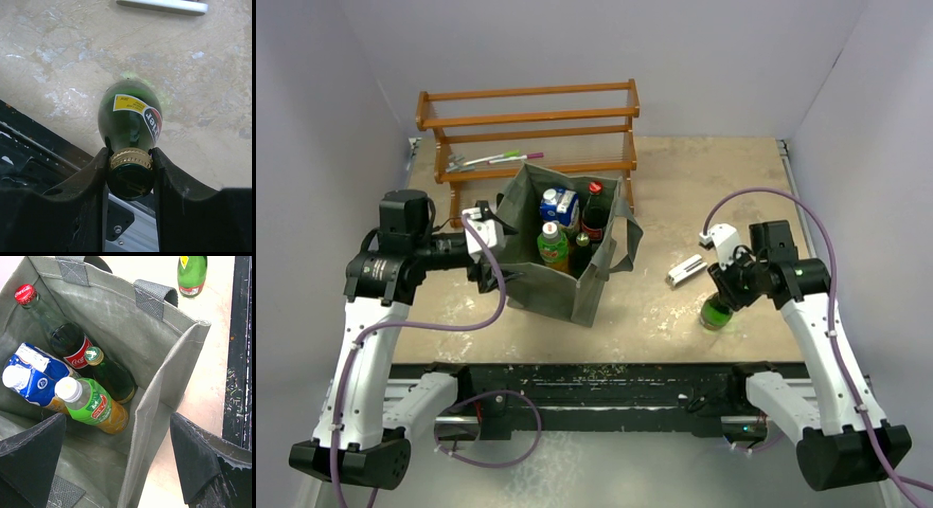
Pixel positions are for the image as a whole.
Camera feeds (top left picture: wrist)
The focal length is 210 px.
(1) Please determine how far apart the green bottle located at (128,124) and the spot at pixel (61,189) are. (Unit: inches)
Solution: My estimate is 3.4 in.
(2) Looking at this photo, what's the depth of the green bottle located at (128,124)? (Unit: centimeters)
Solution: I'd estimate 15.5 cm.
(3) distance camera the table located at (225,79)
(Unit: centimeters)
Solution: Estimated at 28.2 cm.
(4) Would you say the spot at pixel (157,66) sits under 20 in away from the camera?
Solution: yep
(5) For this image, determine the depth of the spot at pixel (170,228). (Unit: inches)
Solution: 3.2 in, roughly.
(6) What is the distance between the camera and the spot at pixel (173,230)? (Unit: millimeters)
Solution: Looks like 76 mm.
